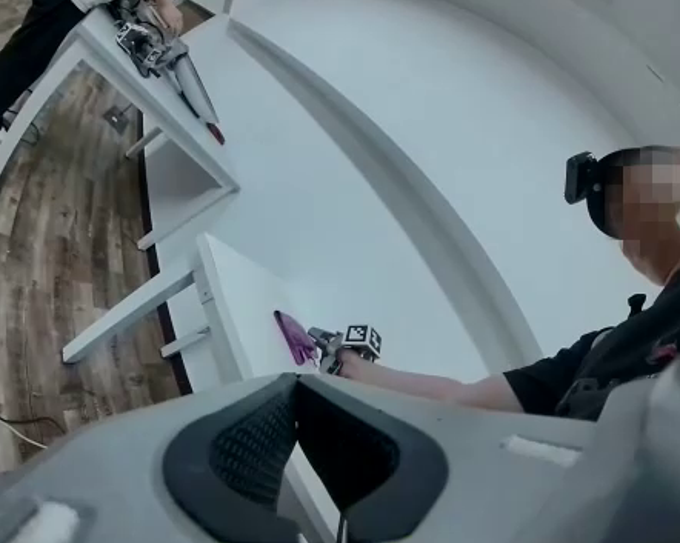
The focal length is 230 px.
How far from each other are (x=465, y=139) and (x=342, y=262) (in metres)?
0.780

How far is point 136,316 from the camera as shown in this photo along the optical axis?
0.452 meters

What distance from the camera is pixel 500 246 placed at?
31.38 inches

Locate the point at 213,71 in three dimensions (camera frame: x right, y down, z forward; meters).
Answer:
(-1.080, -1.864, 1.503)

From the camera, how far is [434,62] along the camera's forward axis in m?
1.065

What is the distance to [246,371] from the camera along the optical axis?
0.353m

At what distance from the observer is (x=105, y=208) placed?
860mm

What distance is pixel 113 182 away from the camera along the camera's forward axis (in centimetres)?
97.0

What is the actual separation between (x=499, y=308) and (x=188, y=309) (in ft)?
4.528

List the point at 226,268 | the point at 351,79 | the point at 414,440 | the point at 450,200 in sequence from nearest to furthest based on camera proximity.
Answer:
the point at 414,440 → the point at 226,268 → the point at 450,200 → the point at 351,79

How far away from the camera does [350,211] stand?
1.050 meters

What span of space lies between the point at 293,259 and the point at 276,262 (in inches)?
3.16

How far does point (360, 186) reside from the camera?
1075 mm

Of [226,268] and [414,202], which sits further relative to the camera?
[414,202]

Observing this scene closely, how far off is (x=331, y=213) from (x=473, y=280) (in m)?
0.673

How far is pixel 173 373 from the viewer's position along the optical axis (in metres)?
0.900

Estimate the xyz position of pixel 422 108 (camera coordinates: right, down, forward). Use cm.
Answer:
(42.6, -76.9, 97.9)

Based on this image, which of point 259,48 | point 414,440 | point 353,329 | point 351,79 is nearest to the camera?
point 414,440

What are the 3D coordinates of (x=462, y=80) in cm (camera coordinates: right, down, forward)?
(71.9, -101.3, 101.5)

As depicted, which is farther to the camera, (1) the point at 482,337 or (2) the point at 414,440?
(1) the point at 482,337

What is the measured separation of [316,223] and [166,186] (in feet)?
3.560

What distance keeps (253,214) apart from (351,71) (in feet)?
3.286

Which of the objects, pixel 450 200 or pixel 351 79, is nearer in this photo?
pixel 450 200
